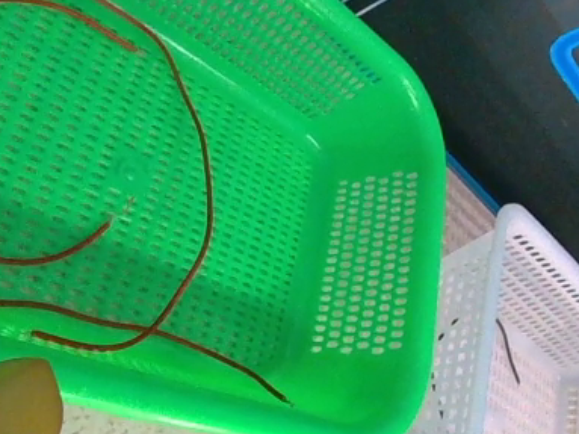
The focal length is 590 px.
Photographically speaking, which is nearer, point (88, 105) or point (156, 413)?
point (156, 413)

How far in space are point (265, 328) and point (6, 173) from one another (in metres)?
0.19

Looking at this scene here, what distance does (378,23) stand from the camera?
52.3cm

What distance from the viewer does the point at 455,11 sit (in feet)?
1.60

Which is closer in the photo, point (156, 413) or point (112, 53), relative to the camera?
point (156, 413)

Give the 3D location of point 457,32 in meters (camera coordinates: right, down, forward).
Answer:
(0.149, -0.164, 0.504)

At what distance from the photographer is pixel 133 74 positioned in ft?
1.22

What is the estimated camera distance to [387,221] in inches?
16.54

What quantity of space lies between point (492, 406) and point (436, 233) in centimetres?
26.0

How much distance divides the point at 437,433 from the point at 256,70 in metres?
0.28

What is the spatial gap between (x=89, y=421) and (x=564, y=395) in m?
0.54

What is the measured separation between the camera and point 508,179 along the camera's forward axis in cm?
65.1

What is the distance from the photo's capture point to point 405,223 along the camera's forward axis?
411 mm

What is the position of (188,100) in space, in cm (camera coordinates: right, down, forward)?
(-6.7, -7.8, 39.3)

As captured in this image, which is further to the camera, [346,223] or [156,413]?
[346,223]

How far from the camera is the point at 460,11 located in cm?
48.5

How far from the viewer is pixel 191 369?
14.24 inches

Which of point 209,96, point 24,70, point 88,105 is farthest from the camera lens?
point 209,96

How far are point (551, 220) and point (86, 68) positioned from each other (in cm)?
56.1

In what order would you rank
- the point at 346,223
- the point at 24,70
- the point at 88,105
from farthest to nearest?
the point at 346,223 → the point at 88,105 → the point at 24,70

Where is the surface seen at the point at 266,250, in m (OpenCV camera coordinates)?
(-0.015, 0.023, 0.420)

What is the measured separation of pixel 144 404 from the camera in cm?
24.3

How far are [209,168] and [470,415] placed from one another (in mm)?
236
